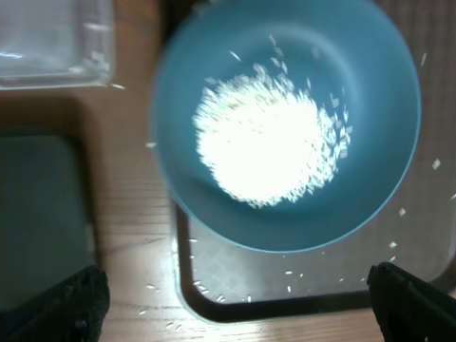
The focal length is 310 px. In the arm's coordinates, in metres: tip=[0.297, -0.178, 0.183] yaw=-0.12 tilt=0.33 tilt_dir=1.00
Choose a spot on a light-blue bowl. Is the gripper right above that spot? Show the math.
Light-blue bowl: pixel (341, 42)
Going straight down, the gripper lands at: (205, 177)
Gap right in the image: about 0.111 m
Gap up in the image: about 0.113 m
Image right, in the arm's axes = (cos(yaw), sin(yaw)) = (cos(-0.12), sin(-0.12)) = (0.993, -0.120)
Image up, in the arm's axes = (-sin(yaw), cos(yaw)) = (0.120, 0.993)
Move = gap right * image right + gap up * image up = 0.111 * (0.993, -0.120) + 0.113 * (0.120, 0.993) = (0.124, 0.099) m
New position = tip + move = (0.297, -0.178) + (0.124, 0.099) = (0.421, -0.079) m
Length of the move = sqrt(0.124^2 + 0.099^2) = 0.159 m
Lined up (within 0.02 m)? 0.159 >= 0.02, so no
